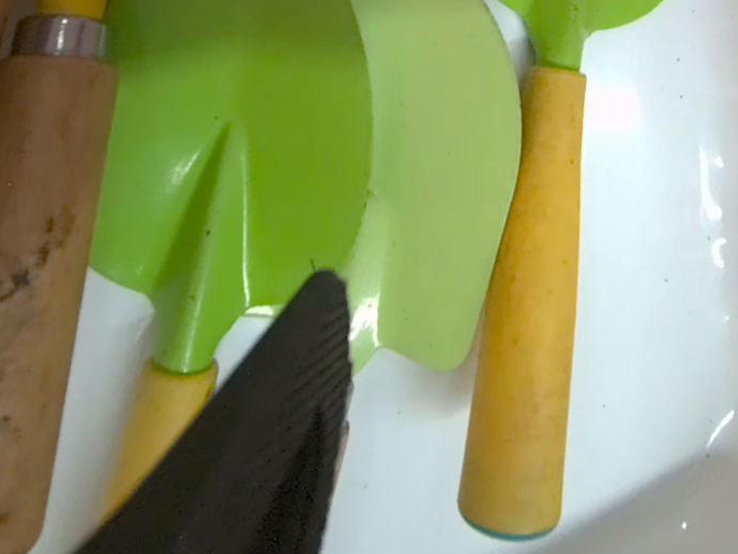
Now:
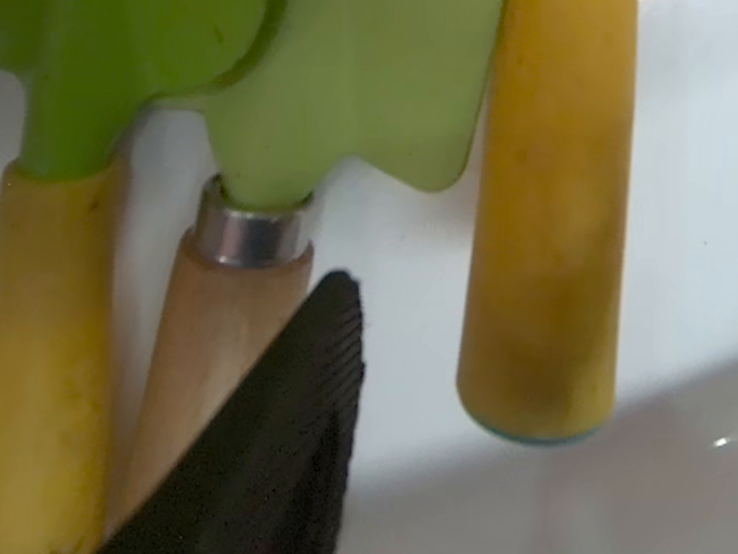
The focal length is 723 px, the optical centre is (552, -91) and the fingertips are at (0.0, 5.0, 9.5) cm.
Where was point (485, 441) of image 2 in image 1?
[474, 549]
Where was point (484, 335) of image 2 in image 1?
[480, 467]
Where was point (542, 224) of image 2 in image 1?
[525, 385]
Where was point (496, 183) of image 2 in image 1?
[491, 362]
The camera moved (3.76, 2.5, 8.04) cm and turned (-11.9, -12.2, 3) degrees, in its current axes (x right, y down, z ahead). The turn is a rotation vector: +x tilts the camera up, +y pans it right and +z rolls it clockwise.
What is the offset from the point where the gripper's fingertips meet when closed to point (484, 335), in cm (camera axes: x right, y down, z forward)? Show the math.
Match in image 1: (480, 467)
Lens distortion: small
With the camera's turn undone = (480, 467) rotated by (11.9, 12.2, -3) degrees = (657, 259)
Shift in x = 657 - 484 = 173 px
Pixels from centre = 657 - 552 = 105 px
Depth = (focal length * move right - pixels from centre * move ahead) / shift = (723 * 3.76 - 105 * 8.04) / 173 = (2718.48 - 844.2) / 173 = 1874.28 / 173 = 10.8 cm
Right of the camera ≈ -1.0 cm
Down from the camera ≈ 5.9 cm
From the fingertips = (right, down, depth) - fingertips = (-1.0, 5.9, 10.8) - (0.0, 5.0, 9.5) = (-1.0, 0.9, 1.3) cm
Between the fingers? maybe
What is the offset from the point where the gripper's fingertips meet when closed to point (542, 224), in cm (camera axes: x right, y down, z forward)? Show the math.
Match in image 1: (525, 385)
Lens distortion: small
With the camera's turn undone = (525, 385) rotated by (11.9, 12.2, -3) degrees = (695, 196)
Shift in x = 695 - 542 = 153 px
Pixels from centre = 695 - 552 = 143 px
Depth = (focal length * move right - pixels from centre * move ahead) / shift = (723 * 3.76 - 143 * 8.04) / 153 = (2718.48 - 1149.72) / 153 = 1568.76 / 153 = 10.3 cm
Right of the camera ≈ -0.2 cm
Down from the camera ≈ 4.2 cm
From the fingertips = (right, down, depth) - fingertips = (-0.2, 4.2, 10.3) - (0.0, 5.0, 9.5) = (-0.2, -0.8, 0.8) cm
Between the fingers? maybe
